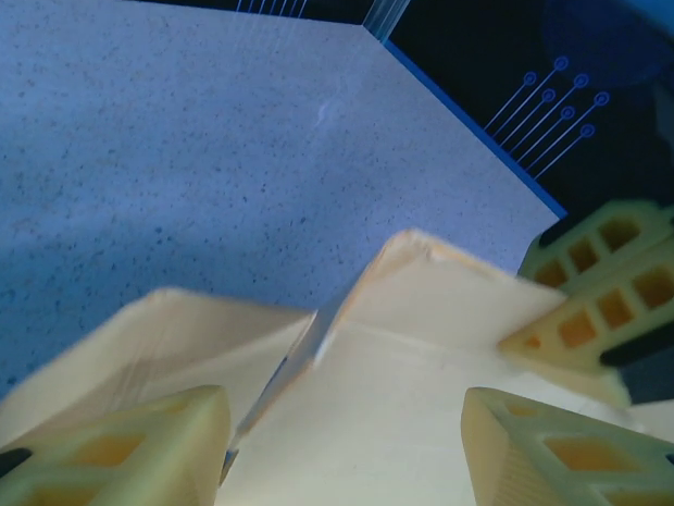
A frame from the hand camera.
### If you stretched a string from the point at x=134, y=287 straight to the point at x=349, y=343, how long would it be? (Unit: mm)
Just about 158 millimeters.

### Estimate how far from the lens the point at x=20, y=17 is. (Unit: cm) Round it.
32 centimeters.

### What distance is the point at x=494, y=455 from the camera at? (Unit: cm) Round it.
Close to 7 centimeters.

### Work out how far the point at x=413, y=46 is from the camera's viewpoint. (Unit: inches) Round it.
That's 28 inches.

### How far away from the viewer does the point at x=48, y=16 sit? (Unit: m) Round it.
Roughly 0.33 meters.

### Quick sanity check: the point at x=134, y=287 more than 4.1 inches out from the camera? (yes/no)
yes

